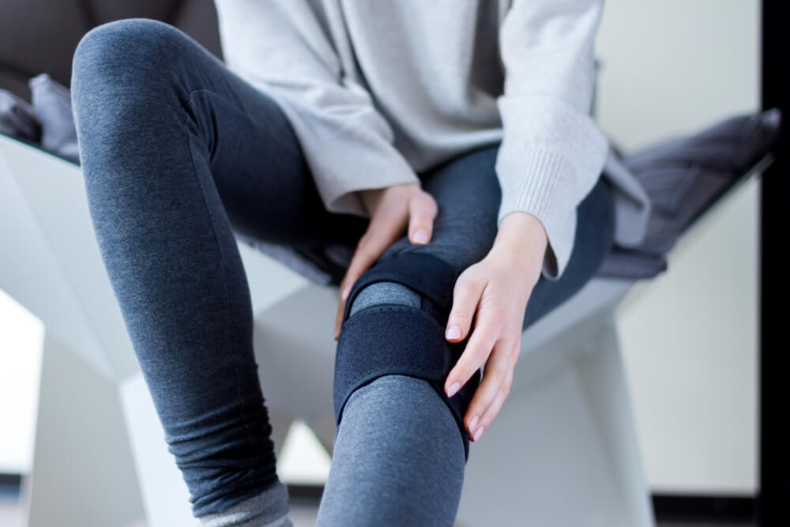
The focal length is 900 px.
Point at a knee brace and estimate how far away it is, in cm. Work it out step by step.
Position in the image: (403, 333)
Edge pixels: (408, 252), (466, 457)
Apparent size = sqrt((466 - 408)**2 + (457 - 252)**2) = 213 px
Real size ~ 16.5 cm
Distance = focal length * real size / apparent size = 900 * 16.5 / 213 = 69.7 cm
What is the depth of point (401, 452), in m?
0.61
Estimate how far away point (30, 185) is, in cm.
98.6
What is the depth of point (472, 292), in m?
0.71
